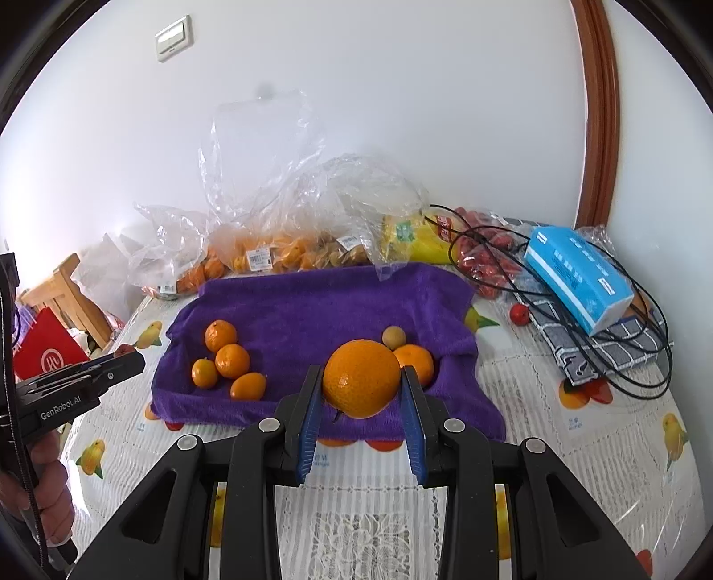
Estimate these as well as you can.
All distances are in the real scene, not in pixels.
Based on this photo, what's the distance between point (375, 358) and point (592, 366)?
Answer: Best guess: 26.5 centimetres.
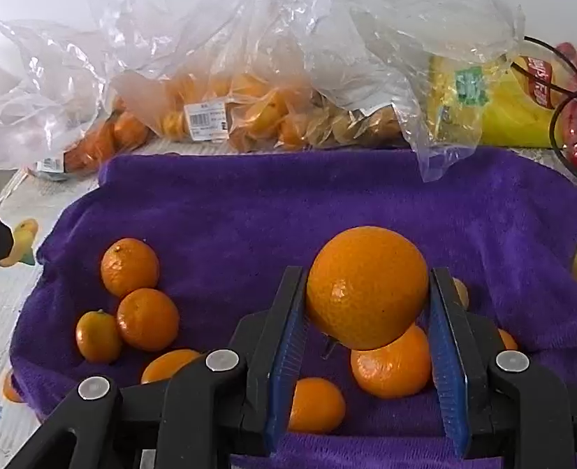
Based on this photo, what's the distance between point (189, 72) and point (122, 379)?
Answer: Best guess: 25.0 centimetres.
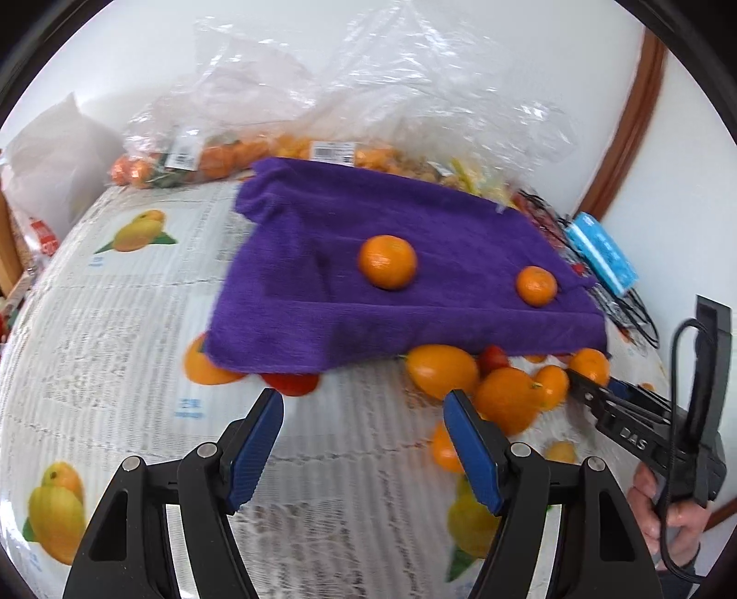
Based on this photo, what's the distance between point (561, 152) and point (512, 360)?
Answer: Best guess: 26.4 centimetres.
